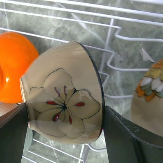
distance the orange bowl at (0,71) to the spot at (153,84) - 18.2 cm
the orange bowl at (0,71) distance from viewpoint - 20.6 cm
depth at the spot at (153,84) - 14.6 cm
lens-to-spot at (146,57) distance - 22.7 cm
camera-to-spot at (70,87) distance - 12.8 cm
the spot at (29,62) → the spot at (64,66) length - 11.3 cm
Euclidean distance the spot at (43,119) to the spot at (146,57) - 16.7 cm
